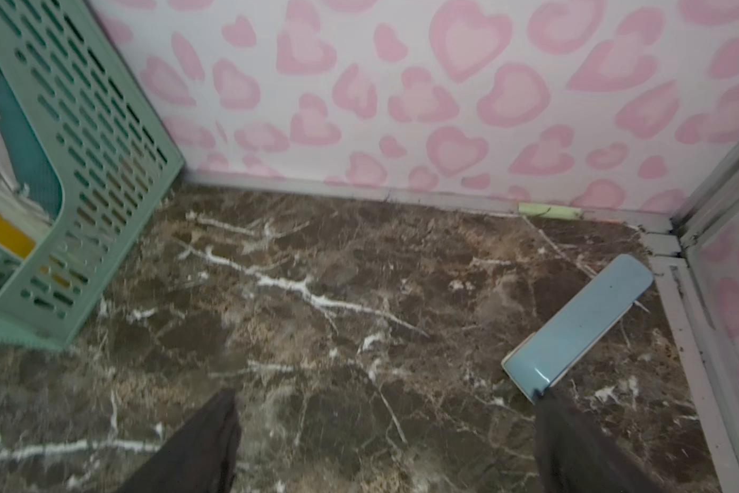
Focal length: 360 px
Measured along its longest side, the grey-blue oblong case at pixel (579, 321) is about 15.3 cm.
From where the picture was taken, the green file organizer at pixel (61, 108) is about 34.6 cm away.
